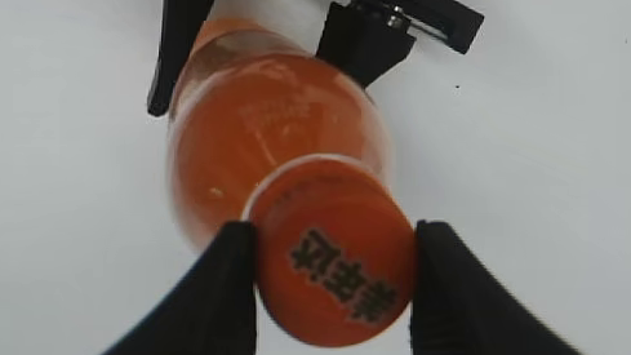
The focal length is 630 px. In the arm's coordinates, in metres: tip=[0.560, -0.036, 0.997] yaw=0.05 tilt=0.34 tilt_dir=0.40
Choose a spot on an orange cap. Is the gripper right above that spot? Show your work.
Orange cap: pixel (338, 271)
Spot straight below the gripper: (337, 275)
Gap right in the image ~ -0.004 m
Gap up in the image ~ 0.007 m
Image right, in the arm's axes = (cos(yaw), sin(yaw)) = (cos(0.05), sin(0.05)) = (0.999, 0.050)
Image up, in the arm's axes = (-sin(yaw), cos(yaw)) = (-0.050, 0.999)
Move = gap right * image right + gap up * image up = -0.004 * (0.999, 0.050) + 0.007 * (-0.050, 0.999) = (-0.004, 0.007) m
Target = tip + move = (0.560, -0.036) + (-0.004, 0.007) = (0.556, -0.029) m
Length of the move = sqrt((-0.004)**2 + 0.007**2) = 0.008 m
Lined up (within 0.02 m)? 0.008 < 0.02, so yes
